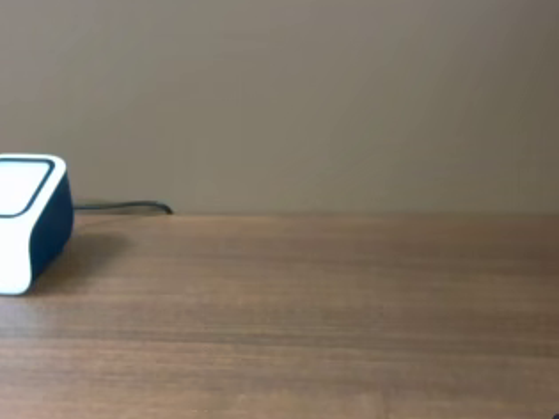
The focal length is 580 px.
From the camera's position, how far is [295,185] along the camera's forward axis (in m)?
0.63

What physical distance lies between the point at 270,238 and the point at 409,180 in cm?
16.5

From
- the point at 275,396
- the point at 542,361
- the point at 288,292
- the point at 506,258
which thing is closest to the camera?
the point at 275,396

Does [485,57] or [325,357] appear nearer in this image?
[325,357]

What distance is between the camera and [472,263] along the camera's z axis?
0.53m

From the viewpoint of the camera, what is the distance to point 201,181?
2.066ft

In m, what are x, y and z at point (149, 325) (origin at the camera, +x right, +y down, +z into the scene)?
(-0.101, 0.091, 0.443)

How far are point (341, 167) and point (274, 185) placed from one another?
0.246 feet

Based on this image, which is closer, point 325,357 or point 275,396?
point 275,396

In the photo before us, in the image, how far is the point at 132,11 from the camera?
0.56 metres

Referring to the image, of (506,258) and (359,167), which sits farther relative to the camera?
(359,167)

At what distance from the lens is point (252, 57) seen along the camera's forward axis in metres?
0.58

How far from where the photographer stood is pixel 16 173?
527 mm

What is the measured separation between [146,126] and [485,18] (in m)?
0.35

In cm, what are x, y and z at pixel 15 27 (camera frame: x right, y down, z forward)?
(-26.2, -18.0, 56.6)

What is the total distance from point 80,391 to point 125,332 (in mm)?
68

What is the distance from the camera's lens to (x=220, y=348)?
0.42 m

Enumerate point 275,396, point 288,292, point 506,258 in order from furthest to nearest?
point 506,258, point 288,292, point 275,396

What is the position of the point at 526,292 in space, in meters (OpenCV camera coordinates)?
(0.209, 0.070, 0.490)

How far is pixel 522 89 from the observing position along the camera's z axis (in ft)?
1.92

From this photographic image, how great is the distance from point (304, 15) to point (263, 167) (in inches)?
6.31

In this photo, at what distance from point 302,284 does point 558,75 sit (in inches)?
13.10

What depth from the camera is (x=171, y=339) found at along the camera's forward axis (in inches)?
16.76
